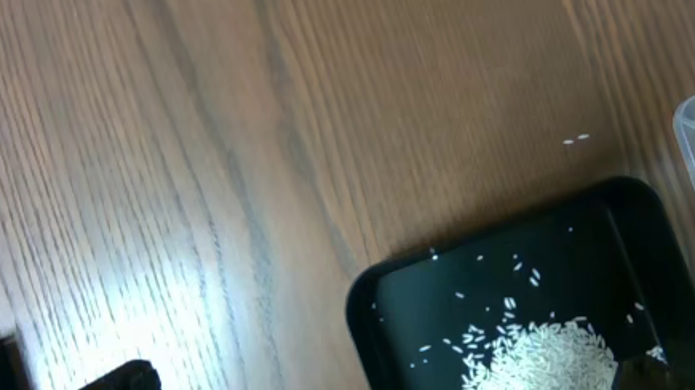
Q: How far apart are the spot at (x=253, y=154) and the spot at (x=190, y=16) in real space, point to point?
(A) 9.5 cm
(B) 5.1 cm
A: A
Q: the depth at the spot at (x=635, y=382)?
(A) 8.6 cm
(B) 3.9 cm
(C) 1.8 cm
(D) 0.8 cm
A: A
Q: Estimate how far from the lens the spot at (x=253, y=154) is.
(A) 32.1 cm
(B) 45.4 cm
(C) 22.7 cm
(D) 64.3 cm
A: A
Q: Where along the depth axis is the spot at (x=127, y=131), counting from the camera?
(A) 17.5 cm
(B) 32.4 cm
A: B
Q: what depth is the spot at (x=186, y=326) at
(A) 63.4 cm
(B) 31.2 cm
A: B
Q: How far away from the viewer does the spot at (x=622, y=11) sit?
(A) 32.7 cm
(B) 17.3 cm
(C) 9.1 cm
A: A
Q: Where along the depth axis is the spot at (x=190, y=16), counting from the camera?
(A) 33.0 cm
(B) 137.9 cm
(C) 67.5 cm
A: A
